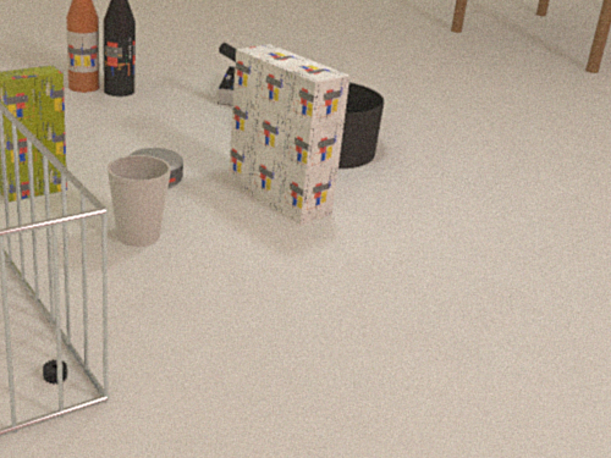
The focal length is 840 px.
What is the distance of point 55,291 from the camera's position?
27.75 inches

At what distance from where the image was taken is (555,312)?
1.032m

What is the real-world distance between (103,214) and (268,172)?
50.6 centimetres

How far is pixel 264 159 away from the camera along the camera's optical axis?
118.4cm

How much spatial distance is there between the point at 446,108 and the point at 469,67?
0.997ft

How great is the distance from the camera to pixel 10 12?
202.3 centimetres

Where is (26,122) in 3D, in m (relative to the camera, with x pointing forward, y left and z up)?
(1.098, 0.377, 0.144)

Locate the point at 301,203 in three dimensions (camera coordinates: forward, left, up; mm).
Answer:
(1149, 6, 35)

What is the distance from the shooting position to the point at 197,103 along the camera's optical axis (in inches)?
61.34

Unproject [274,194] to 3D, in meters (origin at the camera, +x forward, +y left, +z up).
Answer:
(1.188, 0.044, 0.048)

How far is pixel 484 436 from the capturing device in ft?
2.690

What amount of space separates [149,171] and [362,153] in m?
0.401

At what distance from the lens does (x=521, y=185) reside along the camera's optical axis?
1.357m

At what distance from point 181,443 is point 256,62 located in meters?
0.574

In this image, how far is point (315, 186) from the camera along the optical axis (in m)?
1.151

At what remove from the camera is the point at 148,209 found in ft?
3.397
